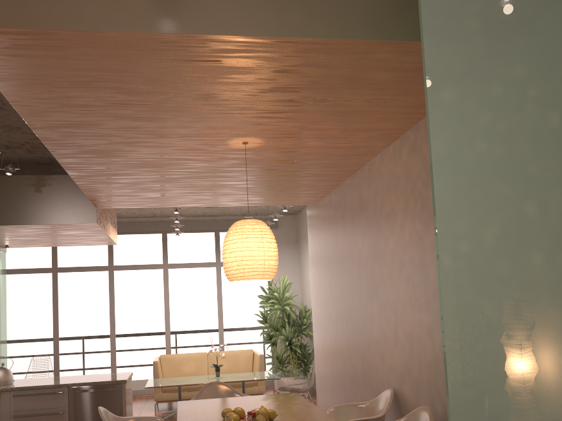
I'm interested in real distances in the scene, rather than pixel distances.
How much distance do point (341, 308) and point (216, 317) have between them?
5413mm

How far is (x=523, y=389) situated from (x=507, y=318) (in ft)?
0.63

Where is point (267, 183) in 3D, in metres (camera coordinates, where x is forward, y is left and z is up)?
(5.70, 0.13, 0.26)

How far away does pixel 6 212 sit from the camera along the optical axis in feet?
20.9

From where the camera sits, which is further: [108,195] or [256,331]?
[256,331]

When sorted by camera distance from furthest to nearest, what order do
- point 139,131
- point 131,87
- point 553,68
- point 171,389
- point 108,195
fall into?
point 171,389 > point 108,195 > point 139,131 > point 131,87 > point 553,68

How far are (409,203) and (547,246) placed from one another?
2609 mm

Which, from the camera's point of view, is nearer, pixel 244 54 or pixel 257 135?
pixel 244 54

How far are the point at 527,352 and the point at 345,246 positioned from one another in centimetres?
424

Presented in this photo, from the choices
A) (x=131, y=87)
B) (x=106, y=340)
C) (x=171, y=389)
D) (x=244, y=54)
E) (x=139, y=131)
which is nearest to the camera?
(x=244, y=54)

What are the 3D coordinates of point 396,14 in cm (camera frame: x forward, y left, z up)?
(279, -55, 93)

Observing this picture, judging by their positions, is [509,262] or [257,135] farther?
[257,135]

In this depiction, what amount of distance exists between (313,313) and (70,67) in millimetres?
4986

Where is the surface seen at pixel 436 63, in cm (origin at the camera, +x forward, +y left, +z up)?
(159, -42, 40)

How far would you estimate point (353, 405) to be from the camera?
4658 mm

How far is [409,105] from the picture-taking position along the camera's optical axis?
3661 millimetres

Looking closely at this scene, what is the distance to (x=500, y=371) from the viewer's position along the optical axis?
147 cm

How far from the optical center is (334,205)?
241 inches

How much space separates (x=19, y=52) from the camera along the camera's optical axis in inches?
105

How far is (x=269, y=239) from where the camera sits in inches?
159

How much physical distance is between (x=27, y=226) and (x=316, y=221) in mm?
3383

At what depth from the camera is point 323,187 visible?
19.8ft

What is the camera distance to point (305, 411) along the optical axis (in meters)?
3.93
